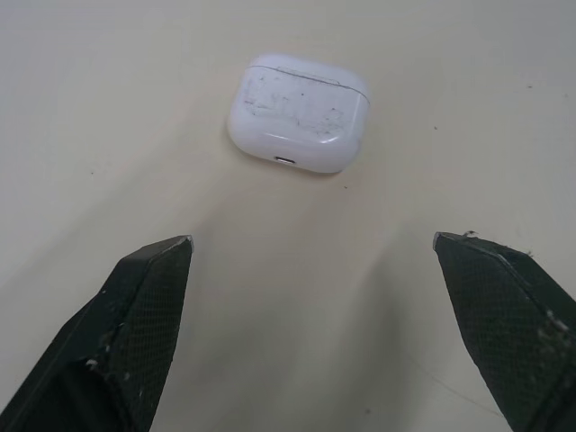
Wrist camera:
Side to side, the width of the case is about 0.048m.
